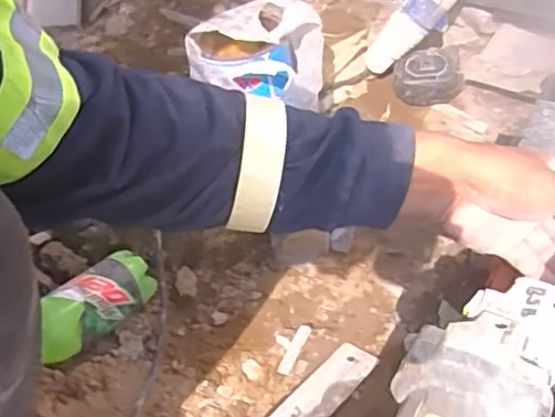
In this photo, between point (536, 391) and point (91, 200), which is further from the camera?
point (91, 200)

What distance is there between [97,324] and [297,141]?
0.28m

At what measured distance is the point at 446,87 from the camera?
801 mm

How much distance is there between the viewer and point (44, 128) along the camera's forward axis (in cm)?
30.2

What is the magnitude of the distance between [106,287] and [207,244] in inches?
5.60

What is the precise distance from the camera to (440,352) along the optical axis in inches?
12.04

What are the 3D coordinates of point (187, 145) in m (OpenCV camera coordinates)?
(-0.050, -0.035, 0.369)

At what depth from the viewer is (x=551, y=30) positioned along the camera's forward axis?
0.84m

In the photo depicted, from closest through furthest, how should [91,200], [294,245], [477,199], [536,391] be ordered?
[536,391]
[91,200]
[477,199]
[294,245]

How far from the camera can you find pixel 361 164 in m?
0.40

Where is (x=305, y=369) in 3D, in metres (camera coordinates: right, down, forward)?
(0.026, 0.150, 0.601)

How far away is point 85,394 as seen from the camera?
1.879 feet

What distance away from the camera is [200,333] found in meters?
0.64

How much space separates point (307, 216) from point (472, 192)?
0.362ft

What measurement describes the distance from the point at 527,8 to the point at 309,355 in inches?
20.98

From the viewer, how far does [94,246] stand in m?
0.64

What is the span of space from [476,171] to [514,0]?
19.82 inches

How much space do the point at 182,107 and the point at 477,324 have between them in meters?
0.20

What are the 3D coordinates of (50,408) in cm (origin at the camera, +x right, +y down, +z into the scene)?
(-18.8, 16.6, 54.1)

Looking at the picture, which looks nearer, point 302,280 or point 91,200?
point 91,200

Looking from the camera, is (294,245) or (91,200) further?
(294,245)

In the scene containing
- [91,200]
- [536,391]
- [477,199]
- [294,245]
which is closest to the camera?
[536,391]

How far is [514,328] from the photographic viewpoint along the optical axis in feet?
1.02
